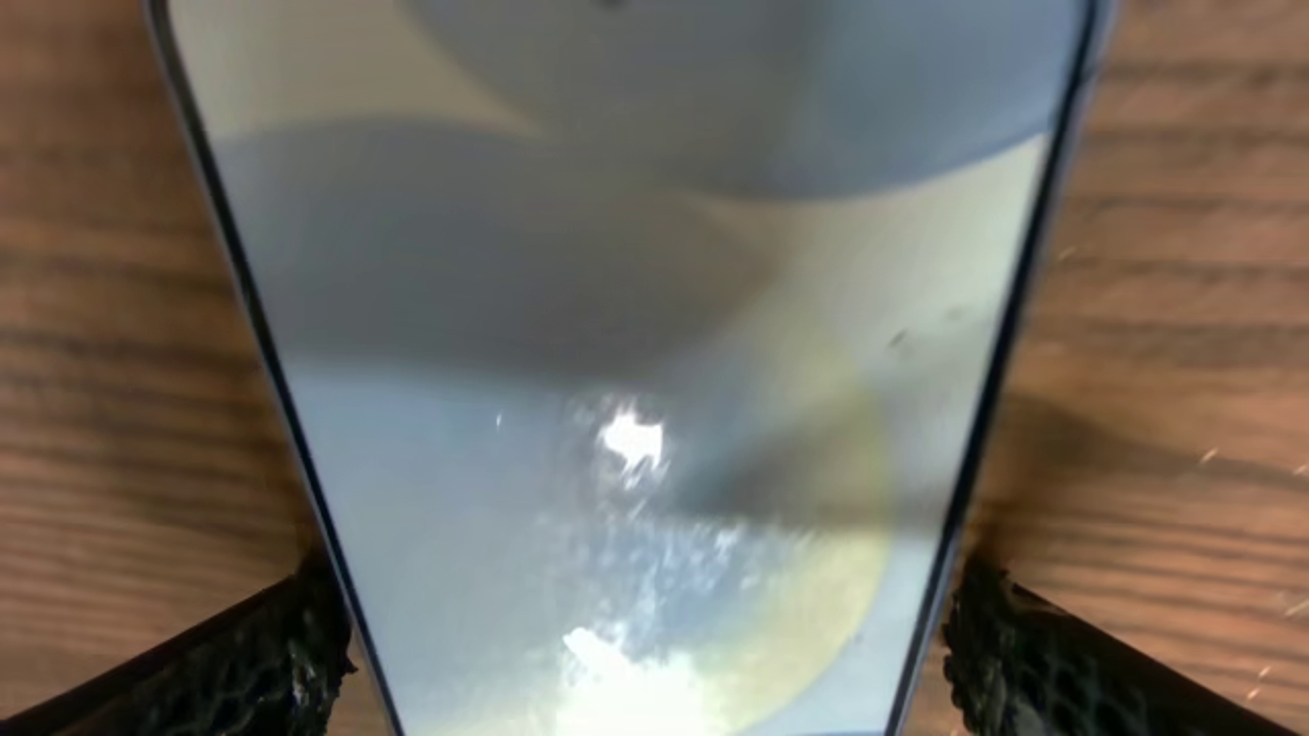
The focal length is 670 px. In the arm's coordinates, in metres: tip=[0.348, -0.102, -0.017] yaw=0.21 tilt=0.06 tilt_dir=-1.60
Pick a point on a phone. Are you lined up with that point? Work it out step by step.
Phone: at (635, 227)
Going straight down, the gripper lands at: (649, 603)
Error right in the picture ≈ -0.001 m
Error up in the picture ≈ 0.057 m
Picture right, in the arm's axes = (cos(yaw), sin(yaw)) = (cos(0.21), sin(0.21)) = (0.978, 0.208)
Picture up, in the arm's axes = (-sin(yaw), cos(yaw)) = (-0.208, 0.978)
Move = error right * picture right + error up * picture up = -0.001 * (0.978, 0.208) + 0.057 * (-0.208, 0.978) = (-0.013, 0.056) m
New position = tip + move = (0.348, -0.102) + (-0.013, 0.056) = (0.335, -0.046) m
Distance to move = sqrt((-0.013)^2 + 0.056^2) = 0.057 m
Lined up (within 0.02 m)? 0.057 >= 0.02, so no
